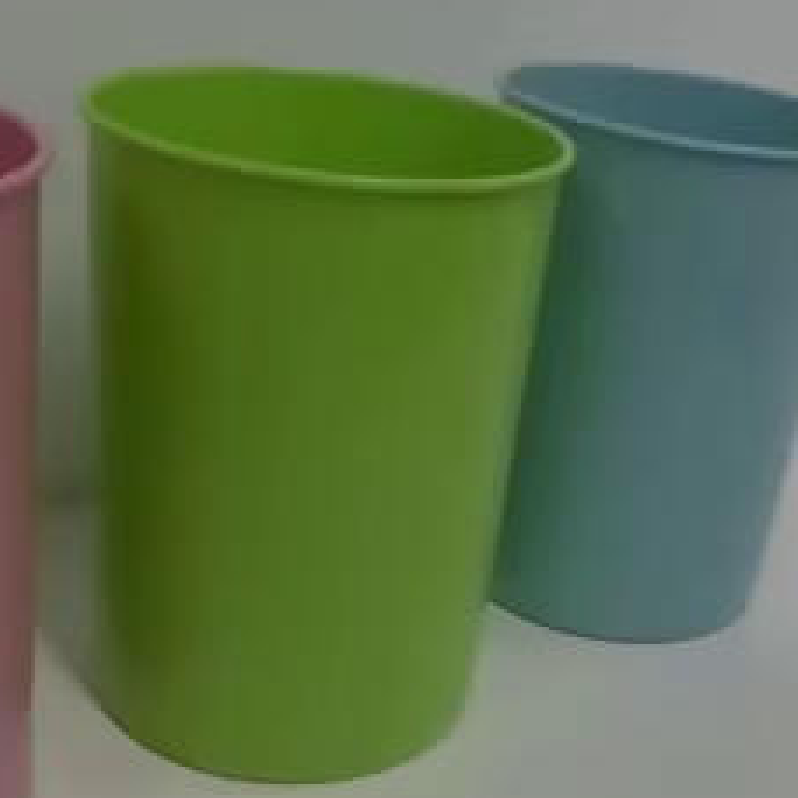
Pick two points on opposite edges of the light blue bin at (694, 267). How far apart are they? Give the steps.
Real size ≈ 25.8 cm
Edge pixels: (682, 639), (690, 76)
Apparent size = √((690 − 682)² + (639 − 76)²) = 563 px
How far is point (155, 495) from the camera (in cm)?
44.7
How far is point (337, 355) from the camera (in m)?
0.412
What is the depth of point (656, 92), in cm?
63.5
